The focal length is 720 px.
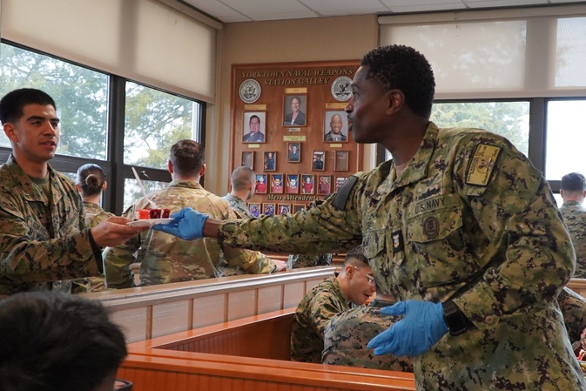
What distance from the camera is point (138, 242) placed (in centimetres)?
370

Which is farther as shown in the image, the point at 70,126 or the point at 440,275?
the point at 70,126

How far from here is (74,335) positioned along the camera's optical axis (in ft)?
2.48

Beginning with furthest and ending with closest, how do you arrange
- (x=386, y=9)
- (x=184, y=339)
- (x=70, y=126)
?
1. (x=386, y=9)
2. (x=70, y=126)
3. (x=184, y=339)

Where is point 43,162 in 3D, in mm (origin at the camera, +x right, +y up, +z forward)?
(-848, 112, 2503)

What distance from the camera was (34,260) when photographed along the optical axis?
2.23 meters

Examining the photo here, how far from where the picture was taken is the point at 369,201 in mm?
1753

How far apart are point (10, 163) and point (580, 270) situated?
424 cm

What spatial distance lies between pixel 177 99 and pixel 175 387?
5.62 m

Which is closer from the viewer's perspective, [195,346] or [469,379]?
[469,379]

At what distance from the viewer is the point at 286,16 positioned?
299 inches

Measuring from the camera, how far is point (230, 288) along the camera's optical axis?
129 inches

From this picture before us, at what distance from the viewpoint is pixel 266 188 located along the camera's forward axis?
783cm

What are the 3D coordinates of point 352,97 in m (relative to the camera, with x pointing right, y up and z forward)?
(0.14, 0.24, 1.74)

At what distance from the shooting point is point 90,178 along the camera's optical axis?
481cm

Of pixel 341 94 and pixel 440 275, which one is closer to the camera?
pixel 440 275

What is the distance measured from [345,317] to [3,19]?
3797 mm

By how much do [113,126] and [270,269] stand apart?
2.57 metres

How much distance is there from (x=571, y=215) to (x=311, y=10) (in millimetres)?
3442

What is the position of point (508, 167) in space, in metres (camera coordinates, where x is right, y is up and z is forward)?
(0.44, 0.06, 1.45)

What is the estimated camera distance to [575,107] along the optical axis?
6804 mm

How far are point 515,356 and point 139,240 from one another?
8.57 feet

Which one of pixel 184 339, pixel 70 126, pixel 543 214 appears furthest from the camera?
pixel 70 126
